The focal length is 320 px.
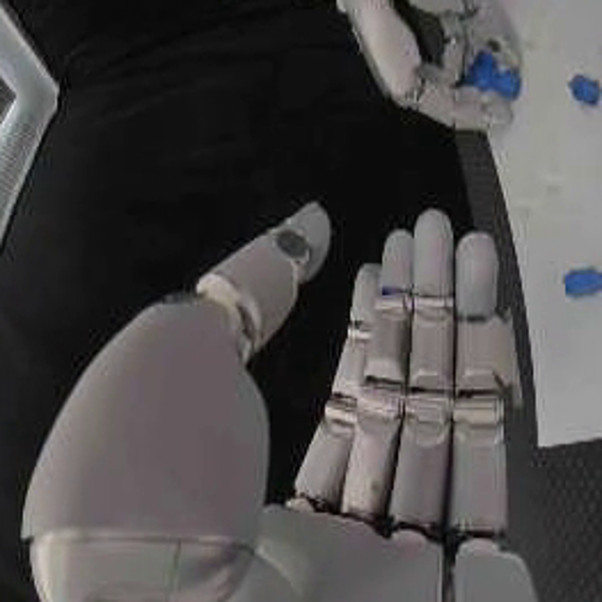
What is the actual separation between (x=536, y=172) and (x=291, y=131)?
0.752 meters

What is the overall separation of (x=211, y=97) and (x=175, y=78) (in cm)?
26.5

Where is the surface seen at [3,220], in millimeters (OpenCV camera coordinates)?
(-1420, -345, 1061)

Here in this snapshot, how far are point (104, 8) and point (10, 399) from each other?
4.735ft

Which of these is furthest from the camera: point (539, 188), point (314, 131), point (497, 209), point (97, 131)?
point (97, 131)

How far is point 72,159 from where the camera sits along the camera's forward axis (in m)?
1.104

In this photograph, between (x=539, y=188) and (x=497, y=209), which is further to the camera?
(x=497, y=209)

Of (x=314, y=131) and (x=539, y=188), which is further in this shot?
(x=314, y=131)

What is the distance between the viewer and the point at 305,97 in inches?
35.14

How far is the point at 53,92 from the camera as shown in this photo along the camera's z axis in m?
1.247

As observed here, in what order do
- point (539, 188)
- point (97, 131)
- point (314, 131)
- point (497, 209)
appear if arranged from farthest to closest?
point (97, 131)
point (314, 131)
point (497, 209)
point (539, 188)

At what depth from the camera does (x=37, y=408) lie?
0.747 metres

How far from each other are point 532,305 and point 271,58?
1112mm

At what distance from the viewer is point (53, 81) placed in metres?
1.227

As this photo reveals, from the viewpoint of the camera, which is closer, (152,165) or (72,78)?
(152,165)

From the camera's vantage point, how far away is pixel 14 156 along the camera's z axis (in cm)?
109.2

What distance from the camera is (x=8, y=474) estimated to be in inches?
26.98

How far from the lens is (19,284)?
36.68 inches

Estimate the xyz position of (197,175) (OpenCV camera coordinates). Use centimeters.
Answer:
(-31.2, -31.5, 90.5)

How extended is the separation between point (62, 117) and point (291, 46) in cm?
124.8

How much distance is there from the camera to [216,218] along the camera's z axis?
0.831 metres

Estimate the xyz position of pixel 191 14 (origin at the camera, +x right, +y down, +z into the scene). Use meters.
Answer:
(-0.484, -1.076, 1.174)

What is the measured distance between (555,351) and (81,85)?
6.772 feet
